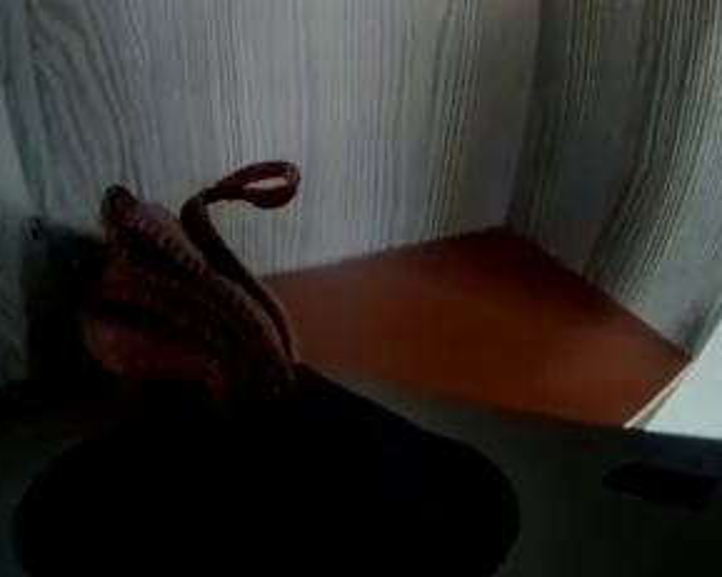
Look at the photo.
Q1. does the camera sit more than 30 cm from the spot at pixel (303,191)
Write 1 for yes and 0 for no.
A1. 0

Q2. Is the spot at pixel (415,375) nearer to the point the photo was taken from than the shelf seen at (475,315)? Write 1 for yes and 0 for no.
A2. 1

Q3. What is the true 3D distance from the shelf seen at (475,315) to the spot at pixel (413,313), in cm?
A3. It's about 3.0 cm.

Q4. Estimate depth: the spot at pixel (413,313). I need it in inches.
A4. Around 7.3 in.

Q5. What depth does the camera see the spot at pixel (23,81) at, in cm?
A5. Estimated at 9.0 cm.

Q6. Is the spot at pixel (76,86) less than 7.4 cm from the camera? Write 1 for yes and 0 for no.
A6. 0

